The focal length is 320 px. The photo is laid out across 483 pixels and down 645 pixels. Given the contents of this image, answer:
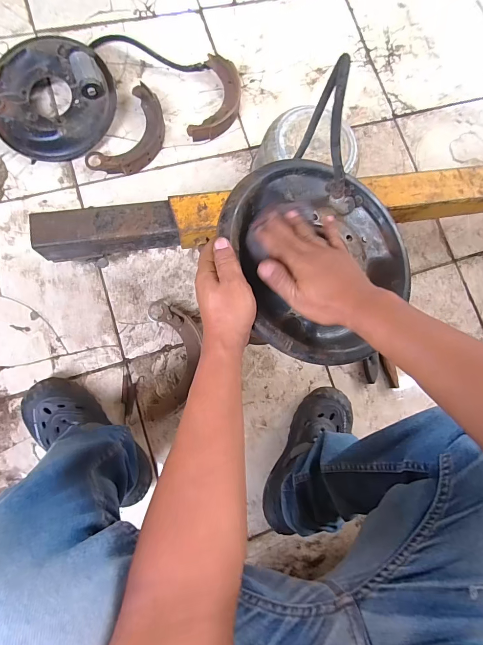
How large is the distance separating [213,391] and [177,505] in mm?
94

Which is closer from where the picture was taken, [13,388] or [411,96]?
[13,388]

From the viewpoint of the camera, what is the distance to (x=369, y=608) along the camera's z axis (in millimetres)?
313

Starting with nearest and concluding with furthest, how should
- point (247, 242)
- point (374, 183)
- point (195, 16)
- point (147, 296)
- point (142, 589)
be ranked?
point (142, 589) < point (247, 242) < point (374, 183) < point (147, 296) < point (195, 16)

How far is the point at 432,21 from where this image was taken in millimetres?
878

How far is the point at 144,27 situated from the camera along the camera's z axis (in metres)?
0.779

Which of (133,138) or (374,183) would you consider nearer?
(374,183)

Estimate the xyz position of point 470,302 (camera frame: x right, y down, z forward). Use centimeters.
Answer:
(55.2, -4.8, 77.9)

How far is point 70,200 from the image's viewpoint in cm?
69.7

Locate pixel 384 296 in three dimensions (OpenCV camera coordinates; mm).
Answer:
(143, -26, 320)

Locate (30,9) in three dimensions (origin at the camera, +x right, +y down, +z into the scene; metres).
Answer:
(-0.484, -0.718, 0.739)

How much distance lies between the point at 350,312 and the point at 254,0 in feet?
3.158

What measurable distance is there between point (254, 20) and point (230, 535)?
1.087m

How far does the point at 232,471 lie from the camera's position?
277 mm

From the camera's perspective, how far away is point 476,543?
310mm

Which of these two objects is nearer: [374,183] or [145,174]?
[374,183]

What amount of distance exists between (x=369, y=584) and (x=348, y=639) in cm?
5.2

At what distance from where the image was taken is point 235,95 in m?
0.750

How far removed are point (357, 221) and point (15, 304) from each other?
65.8 cm

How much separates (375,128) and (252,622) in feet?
3.235

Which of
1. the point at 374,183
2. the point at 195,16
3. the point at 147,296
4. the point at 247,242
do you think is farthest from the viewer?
the point at 195,16

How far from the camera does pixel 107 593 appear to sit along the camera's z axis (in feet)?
0.708

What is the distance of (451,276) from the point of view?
782 millimetres
